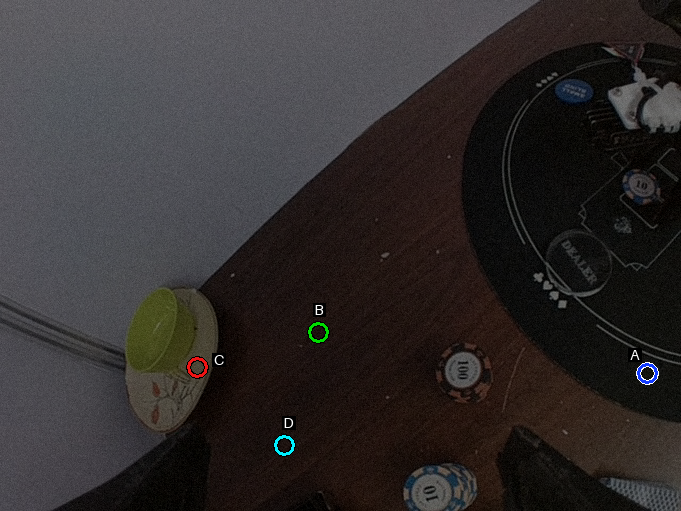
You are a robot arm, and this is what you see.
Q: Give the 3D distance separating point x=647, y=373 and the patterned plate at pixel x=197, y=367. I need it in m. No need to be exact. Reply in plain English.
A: That's roughly 0.46 meters.
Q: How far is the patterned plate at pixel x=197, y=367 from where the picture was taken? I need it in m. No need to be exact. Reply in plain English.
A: That's 0.40 meters.
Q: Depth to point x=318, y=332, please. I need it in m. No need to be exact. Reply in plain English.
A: Maybe 0.36 meters.
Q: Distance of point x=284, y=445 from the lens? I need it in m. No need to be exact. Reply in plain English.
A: 0.32 meters.
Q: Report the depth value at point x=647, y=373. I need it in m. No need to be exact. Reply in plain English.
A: The camera is 0.20 meters from point x=647, y=373.
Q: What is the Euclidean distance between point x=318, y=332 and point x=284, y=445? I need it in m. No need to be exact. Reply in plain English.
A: Around 0.12 meters, point to point.
